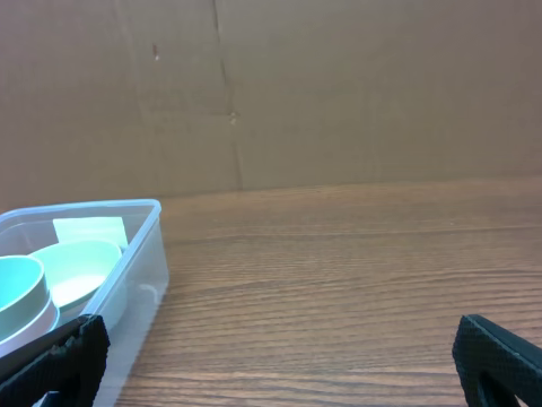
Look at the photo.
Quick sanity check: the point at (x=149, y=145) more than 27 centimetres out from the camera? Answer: yes
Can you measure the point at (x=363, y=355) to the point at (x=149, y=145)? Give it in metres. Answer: 0.472 metres
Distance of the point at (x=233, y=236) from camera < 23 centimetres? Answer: no
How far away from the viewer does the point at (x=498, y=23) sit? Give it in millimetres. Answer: 497 millimetres
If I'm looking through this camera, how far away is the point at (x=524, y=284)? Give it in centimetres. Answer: 36.1 centimetres
